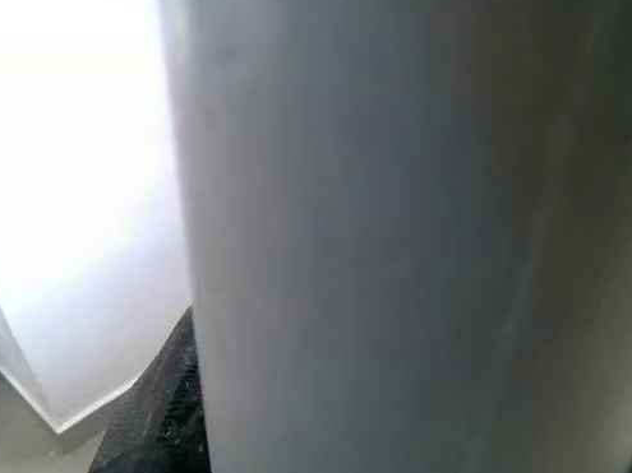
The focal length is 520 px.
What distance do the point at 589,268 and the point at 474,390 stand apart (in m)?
0.016

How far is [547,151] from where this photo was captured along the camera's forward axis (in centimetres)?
4.4

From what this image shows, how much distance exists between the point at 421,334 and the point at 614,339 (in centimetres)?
2.1

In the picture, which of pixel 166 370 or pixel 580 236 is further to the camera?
pixel 166 370

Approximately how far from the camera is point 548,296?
4.9cm

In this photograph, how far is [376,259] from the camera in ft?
0.159

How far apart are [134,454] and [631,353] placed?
57mm

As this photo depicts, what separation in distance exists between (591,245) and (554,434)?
0.023 metres

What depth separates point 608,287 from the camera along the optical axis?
51mm

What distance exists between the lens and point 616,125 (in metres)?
0.043

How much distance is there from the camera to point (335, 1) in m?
0.043

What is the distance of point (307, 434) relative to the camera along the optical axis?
5.8 centimetres

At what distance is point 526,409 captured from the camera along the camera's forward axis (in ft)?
0.181

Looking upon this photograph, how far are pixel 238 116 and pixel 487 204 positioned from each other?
23 millimetres

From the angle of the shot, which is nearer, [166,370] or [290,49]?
[290,49]

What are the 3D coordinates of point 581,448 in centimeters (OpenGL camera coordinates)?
(3.0, -2.4, -6.1)

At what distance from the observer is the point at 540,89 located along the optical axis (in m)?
0.042

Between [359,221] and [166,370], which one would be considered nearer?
[359,221]

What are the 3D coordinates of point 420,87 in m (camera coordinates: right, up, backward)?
(0.009, 0.012, -0.044)

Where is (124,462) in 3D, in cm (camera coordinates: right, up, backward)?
(-2.2, -2.6, -6.0)
